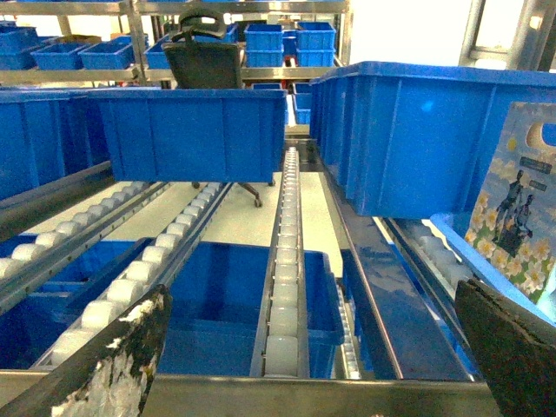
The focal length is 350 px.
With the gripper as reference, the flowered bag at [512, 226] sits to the right.
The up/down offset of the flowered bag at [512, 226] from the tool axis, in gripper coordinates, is 8.5 centimetres down.
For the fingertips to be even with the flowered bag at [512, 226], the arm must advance 17.2 centimetres.
